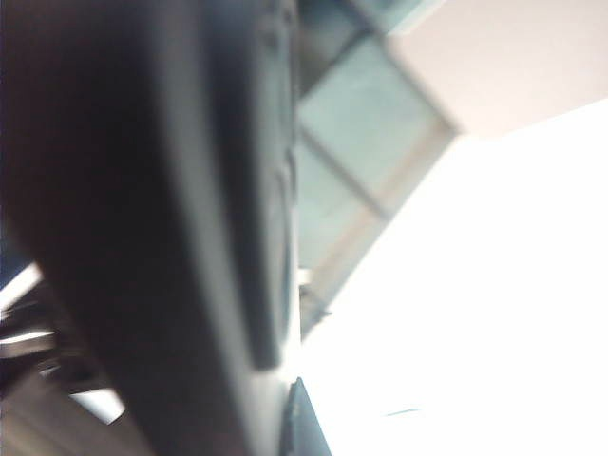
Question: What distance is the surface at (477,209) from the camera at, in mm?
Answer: 844 mm or so.

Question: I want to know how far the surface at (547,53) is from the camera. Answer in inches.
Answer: Estimated at 28.6 in.

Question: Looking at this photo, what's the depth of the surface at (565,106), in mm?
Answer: Around 784 mm.

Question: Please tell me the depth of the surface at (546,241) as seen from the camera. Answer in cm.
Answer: Somewhere near 61.5 cm.

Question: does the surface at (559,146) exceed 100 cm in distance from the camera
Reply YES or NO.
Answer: NO

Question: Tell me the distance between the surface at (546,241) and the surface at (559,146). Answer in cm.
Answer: The distance is about 25.9 cm.

